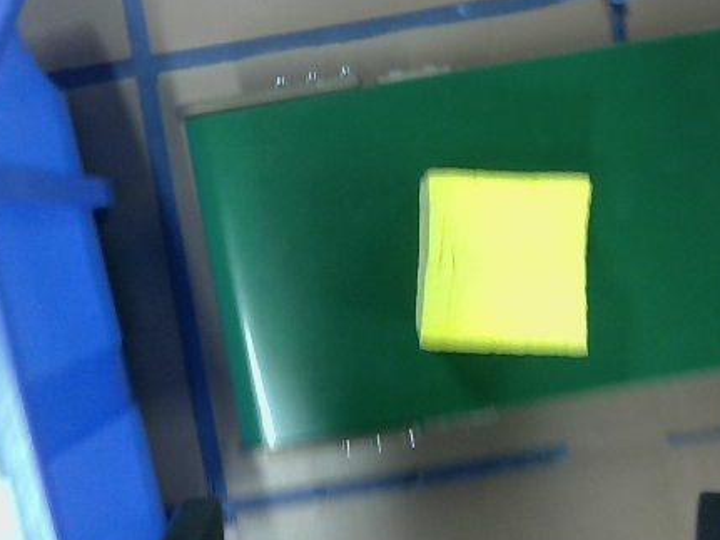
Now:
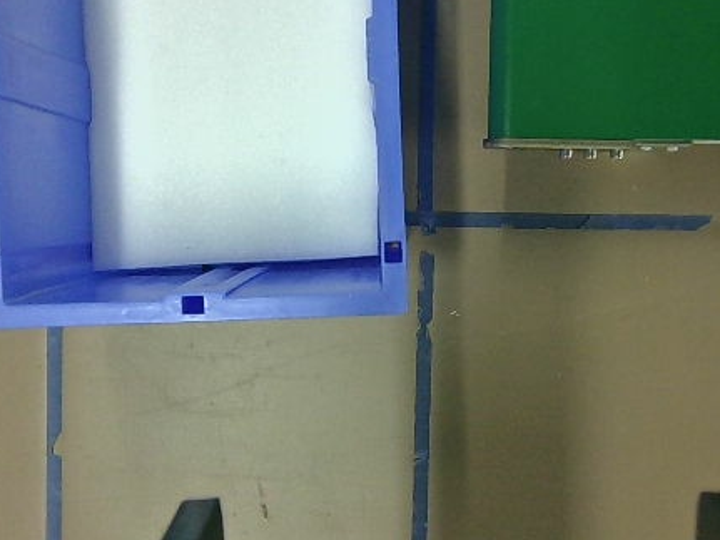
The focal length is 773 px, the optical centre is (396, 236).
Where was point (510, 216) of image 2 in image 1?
[322, 483]
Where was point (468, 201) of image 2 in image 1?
[269, 474]
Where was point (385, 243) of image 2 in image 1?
out of view
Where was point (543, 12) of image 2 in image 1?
[272, 286]
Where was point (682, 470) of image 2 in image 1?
out of view
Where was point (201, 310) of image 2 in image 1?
out of view
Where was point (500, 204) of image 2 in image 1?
[309, 474]
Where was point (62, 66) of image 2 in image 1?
out of view
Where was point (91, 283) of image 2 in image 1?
out of view
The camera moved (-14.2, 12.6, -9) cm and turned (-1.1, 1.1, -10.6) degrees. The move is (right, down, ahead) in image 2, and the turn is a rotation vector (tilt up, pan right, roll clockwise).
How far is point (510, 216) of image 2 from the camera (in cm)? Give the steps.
Match in image 1: (322, 483)
Lens distortion: small
Corrected for the turn = (322, 483) rotated by (1.1, -1.1, 10.6) degrees = (265, 448)
Shift in x = 265 - 510 = -245 px
Pixels from centre = 265 - 396 = -131 px
Depth = (focal length * move right - pixels from centre * move ahead) / shift = (773 * (-14.2) - (-131) * (-9)) / (-245) = (-10976.6 - 1179) / (-245) = -12155.6 / (-245) = 49.6 cm
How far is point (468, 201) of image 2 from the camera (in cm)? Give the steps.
Match in image 1: (269, 474)
Lens distortion: small
Corrected for the turn = (269, 474) rotated by (1.1, -1.1, 10.6) degrees = (214, 430)
Shift in x = 214 - 468 = -254 px
Pixels from centre = 214 - 396 = -182 px
Depth = (focal length * move right - pixels from centre * move ahead) / shift = (773 * (-14.2) - (-182) * (-9)) / (-254) = (-10976.6 - 1638) / (-254) = -12614.6 / (-254) = 49.7 cm
